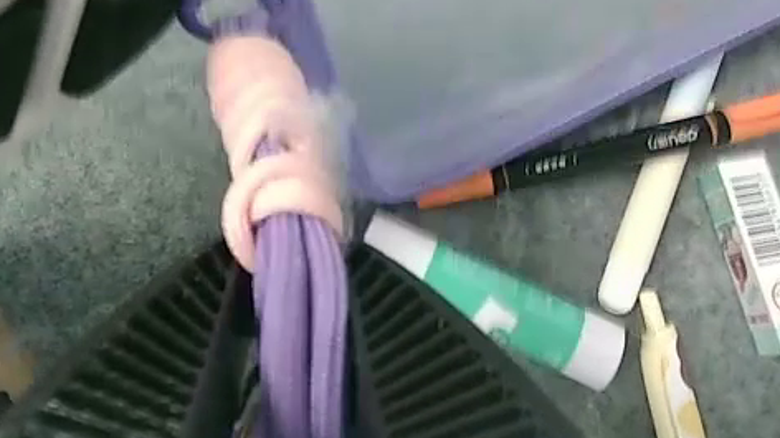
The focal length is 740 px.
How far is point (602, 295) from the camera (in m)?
0.24
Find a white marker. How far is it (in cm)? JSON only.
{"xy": [653, 202], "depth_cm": 24.3}
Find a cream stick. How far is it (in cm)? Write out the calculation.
Pixel: (670, 390)
Edge pixels: (650, 406), (695, 394)
Size in the image = √((695 - 650)² + (406 - 394)²) = 47 px
Real size ≈ 1.3 cm
Distance from the camera = focal length × real size / size in the image = 740 × 1.3 / 47 = 20.5 cm
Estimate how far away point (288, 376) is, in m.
0.10
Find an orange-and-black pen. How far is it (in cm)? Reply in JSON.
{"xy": [656, 142], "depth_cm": 25.2}
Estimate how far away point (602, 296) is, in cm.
23.6
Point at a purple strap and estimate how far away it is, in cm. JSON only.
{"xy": [298, 374], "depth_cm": 9.9}
